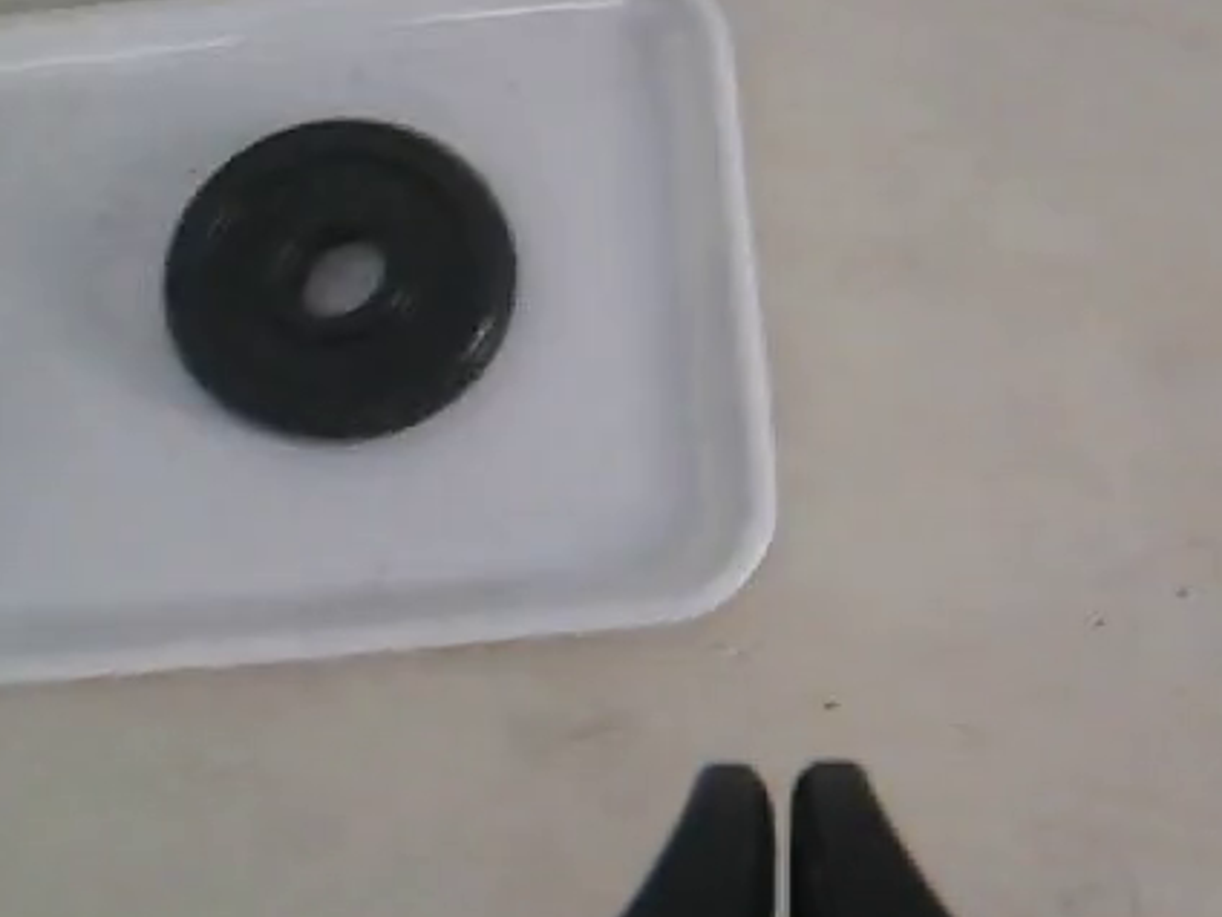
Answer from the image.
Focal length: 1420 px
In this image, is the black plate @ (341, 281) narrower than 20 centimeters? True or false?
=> true
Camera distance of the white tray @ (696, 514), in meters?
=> Roughly 0.361 meters from the viewpoint.
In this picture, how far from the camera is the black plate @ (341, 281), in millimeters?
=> It's 384 millimeters away.
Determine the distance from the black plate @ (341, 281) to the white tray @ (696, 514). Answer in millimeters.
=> Looks like 117 millimeters.
